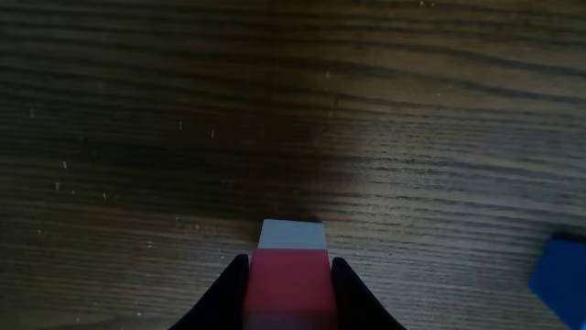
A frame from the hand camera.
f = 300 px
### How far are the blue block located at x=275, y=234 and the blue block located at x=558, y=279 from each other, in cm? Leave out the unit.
11.7

